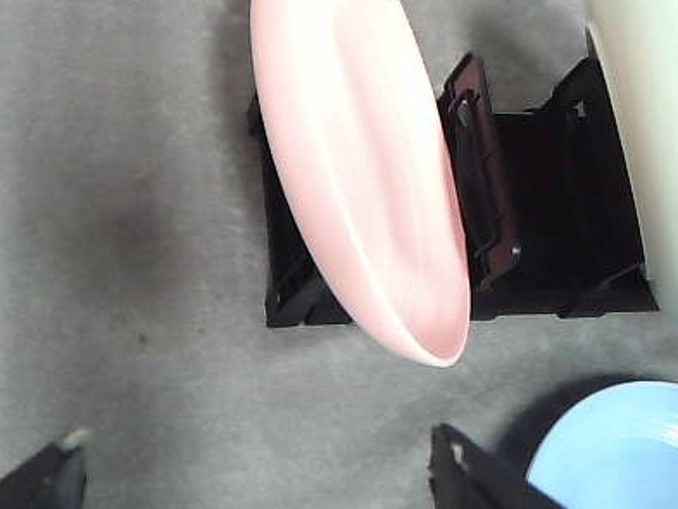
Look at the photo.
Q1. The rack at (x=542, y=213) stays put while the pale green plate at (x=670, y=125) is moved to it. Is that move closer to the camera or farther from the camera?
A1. Farther.

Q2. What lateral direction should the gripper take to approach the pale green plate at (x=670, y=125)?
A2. Right.

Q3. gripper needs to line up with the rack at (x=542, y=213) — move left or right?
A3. Right.

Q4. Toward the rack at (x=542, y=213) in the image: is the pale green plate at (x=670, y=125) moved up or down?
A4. Down.

